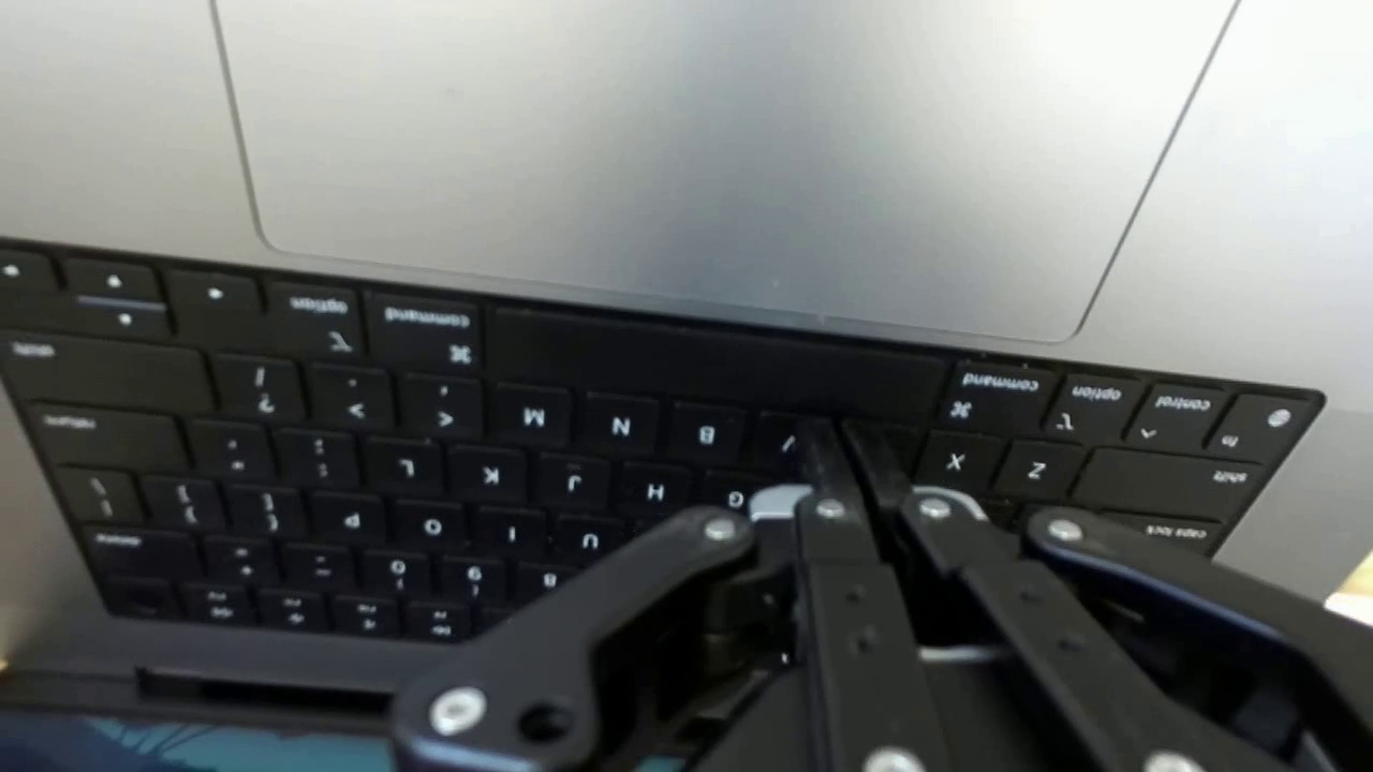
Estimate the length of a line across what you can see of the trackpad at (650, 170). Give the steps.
Real size ~ 16.0 cm
Edges: (250, 170), (1151, 170)
Apparent size = 1151 - 250 = 901 px
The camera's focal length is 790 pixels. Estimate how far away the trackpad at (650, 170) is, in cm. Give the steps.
Distance from the camera = focal length * real size / apparent size = 790 * 16.0 / 901 = 14.0 cm
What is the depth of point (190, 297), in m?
0.153
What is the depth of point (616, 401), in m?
0.169
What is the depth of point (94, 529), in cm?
18.8
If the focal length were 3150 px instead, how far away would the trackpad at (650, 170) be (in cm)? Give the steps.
Distance from the camera = focal length * real size / apparent size = 3150 * 16.0 / 901 = 55.9 cm
